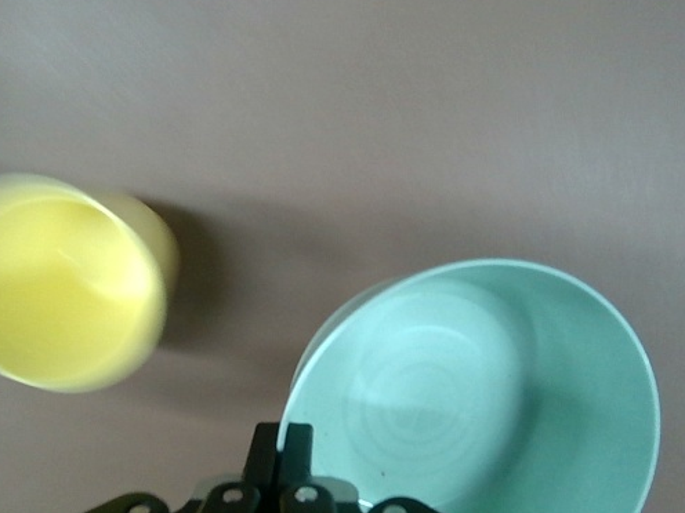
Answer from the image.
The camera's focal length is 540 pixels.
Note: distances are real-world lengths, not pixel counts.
how far the point at 571,192 from the point at 496,135
Reply in plain English.
About 5.1 cm apart.
Which of the point at 344,266 and the point at 415,451 is at the front, depth-wise? Reply in plain English.
The point at 415,451 is closest.
Which is farther from the spot the photo was taken from, the point at 558,396 or the point at 496,135? Reply in plain English.
It's the point at 496,135.
distance from camera to the point at 95,335? Reply in plain English.
That's 23.3 cm.
Give me the depth of the point at 571,192. Reply in plain English.
The depth is 28.4 cm.
Can you measure the point at 95,335 to the point at 344,266? Reply in plain English.
Around 12.4 cm, point to point.
